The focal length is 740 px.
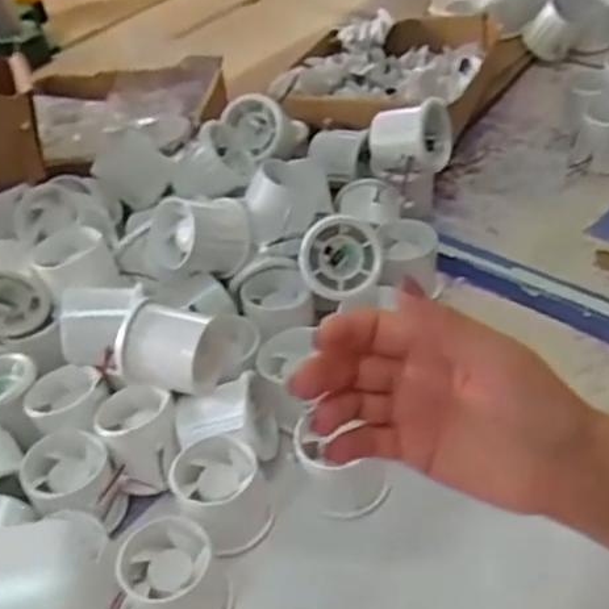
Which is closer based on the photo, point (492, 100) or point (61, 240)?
point (61, 240)

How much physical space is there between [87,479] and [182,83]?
0.490 meters

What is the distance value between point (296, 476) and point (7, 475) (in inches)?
6.87

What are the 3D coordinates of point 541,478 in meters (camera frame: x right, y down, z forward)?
(0.101, 0.074, 0.314)

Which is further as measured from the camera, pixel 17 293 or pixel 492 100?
pixel 492 100

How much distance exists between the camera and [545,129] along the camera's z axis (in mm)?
764

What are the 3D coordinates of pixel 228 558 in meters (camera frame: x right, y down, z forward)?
(-0.046, 0.152, 0.437)

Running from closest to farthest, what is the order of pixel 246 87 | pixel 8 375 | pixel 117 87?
pixel 8 375
pixel 117 87
pixel 246 87

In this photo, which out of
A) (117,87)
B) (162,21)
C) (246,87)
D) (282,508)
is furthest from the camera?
(162,21)

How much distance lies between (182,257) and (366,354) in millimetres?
223

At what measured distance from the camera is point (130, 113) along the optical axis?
766 mm

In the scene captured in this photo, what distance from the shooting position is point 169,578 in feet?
1.299

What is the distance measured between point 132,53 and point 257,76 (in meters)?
0.207

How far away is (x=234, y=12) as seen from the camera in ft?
3.596

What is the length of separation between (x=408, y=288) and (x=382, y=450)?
9.4 centimetres

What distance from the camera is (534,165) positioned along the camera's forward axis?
0.735m

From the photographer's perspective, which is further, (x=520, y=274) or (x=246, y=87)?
(x=246, y=87)

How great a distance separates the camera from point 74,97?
2.606ft

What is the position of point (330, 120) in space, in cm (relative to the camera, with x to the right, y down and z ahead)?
(2.4, -16.9, 69.0)

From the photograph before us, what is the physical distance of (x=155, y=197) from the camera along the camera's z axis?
2.086 feet

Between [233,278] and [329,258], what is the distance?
2.87 inches

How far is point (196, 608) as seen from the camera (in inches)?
16.31

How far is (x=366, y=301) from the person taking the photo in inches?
20.41
